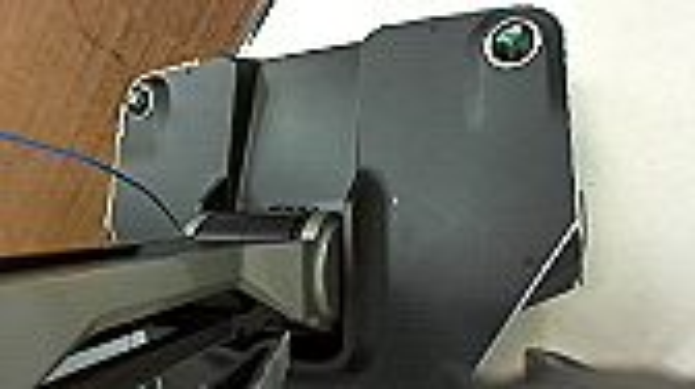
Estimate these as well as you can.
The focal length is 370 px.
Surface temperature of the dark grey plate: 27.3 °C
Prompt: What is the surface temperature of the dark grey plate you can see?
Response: 27.3 °C

Prompt: What is the depth value of the spot at <643, 208> in centimetres? A rough figure will do. Digits only.
Response: 59

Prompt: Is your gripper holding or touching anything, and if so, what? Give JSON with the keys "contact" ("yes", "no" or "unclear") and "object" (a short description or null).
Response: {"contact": "unclear", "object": null}

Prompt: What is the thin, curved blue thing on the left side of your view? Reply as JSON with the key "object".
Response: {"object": "cable"}

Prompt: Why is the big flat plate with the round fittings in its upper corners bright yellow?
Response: The plate isn't yellow; it's dark grey.

Prompt: What's the spatial distance between the spot at <643, 208> and the point at <146, 204> in centimetres? A rough figure will do. Digits only.
Response: 76

